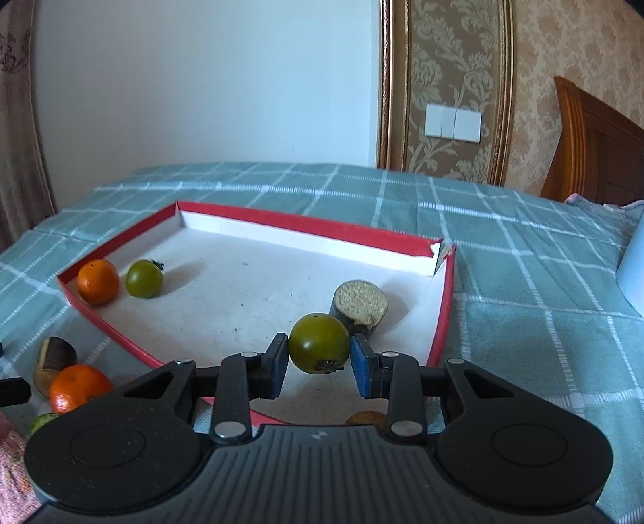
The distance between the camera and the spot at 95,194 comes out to 52.3 centimeters.
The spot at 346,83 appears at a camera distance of 71.3 centimeters.
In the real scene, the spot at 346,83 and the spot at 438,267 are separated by 68.8 centimeters, point to point.
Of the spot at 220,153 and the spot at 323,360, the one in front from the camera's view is the spot at 323,360.
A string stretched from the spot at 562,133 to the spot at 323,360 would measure 109.4 centimeters.
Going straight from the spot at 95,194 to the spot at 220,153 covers 40.1 centimeters.
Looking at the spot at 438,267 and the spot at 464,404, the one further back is the spot at 438,267.
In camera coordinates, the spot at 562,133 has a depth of 68.1 centimeters.
